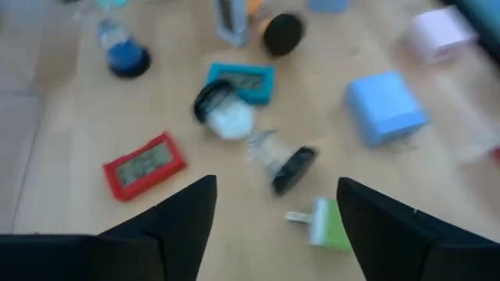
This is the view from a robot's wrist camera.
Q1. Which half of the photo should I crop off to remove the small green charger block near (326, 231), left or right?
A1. right

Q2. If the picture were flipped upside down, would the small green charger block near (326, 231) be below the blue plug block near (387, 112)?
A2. no

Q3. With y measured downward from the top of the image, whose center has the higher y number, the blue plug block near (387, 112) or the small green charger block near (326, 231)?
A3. the small green charger block

